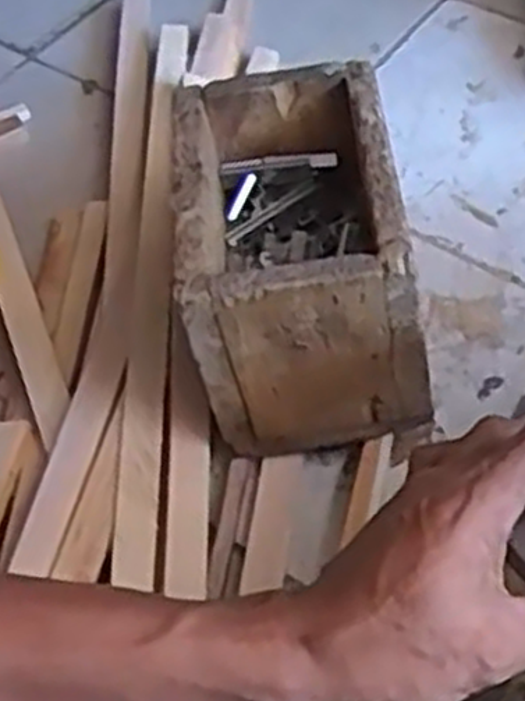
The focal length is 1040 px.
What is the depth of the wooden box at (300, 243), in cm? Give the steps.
Opposite edges: (264, 71), (318, 451)
Actual size ≈ 25.7 cm
Size in pixels = √((318 - 264)² + (451 - 71)²) = 384 px
Distance from the camera = focal length · actual size / size in pixels = 1040 · 25.7 / 384 = 69.6 cm
